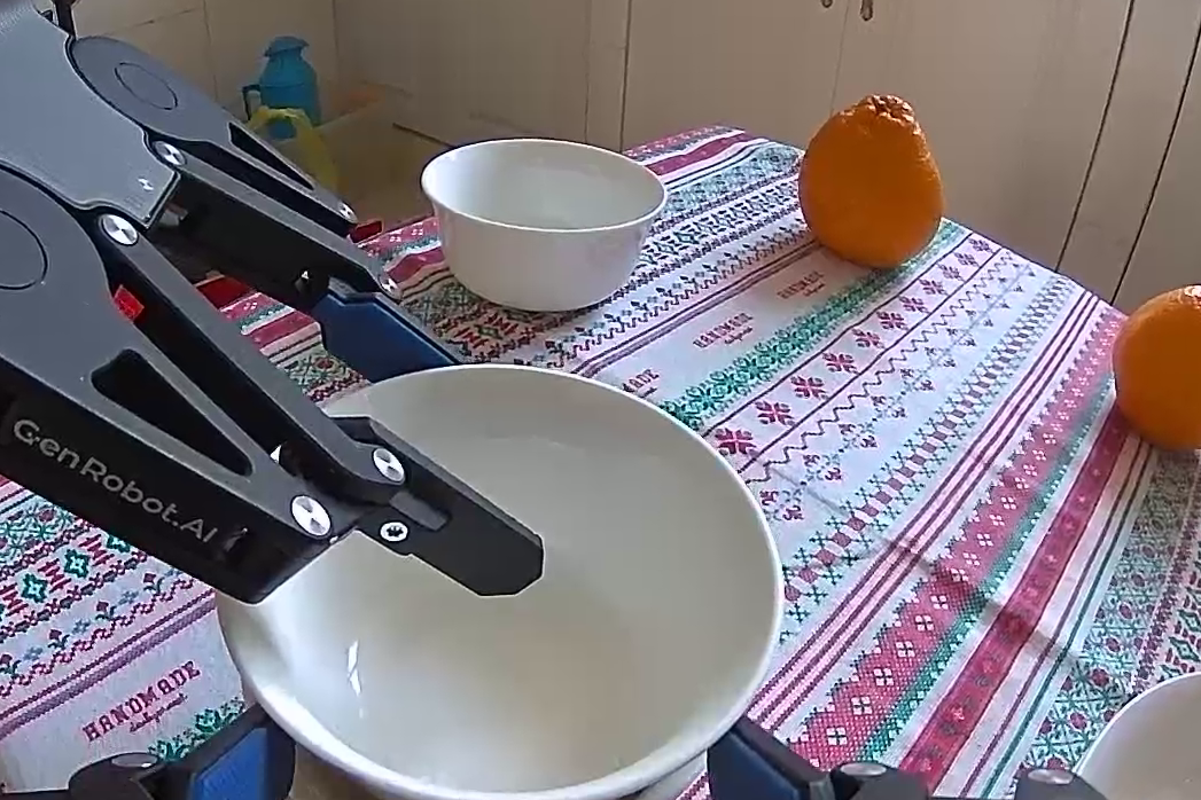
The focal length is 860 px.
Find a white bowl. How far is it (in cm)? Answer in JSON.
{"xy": [547, 194], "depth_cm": 40.2}
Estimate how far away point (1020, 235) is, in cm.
91.1
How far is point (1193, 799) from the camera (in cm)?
18.6
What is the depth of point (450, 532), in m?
0.159
